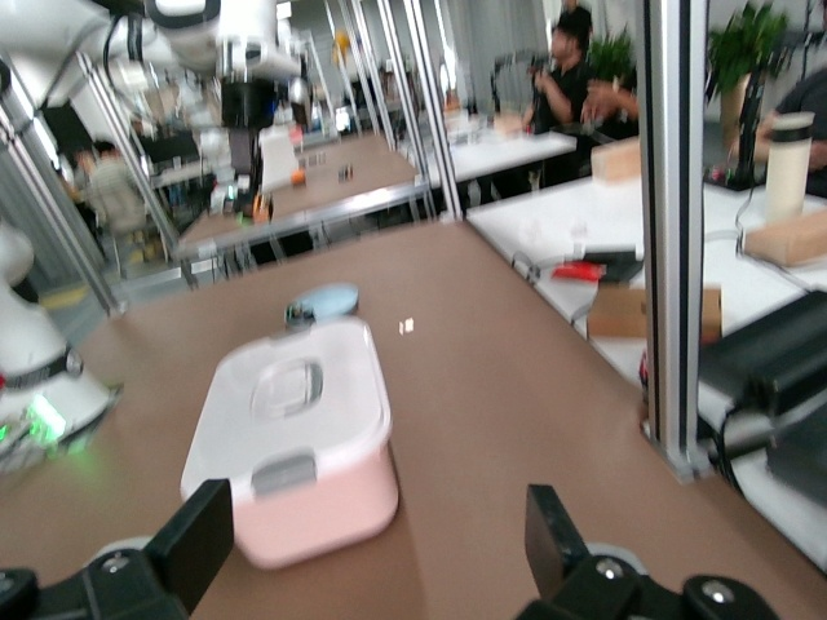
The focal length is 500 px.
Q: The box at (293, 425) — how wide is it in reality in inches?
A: Around 9.0 in across.
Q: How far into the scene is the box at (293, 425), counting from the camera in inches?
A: It's 22.5 in away.
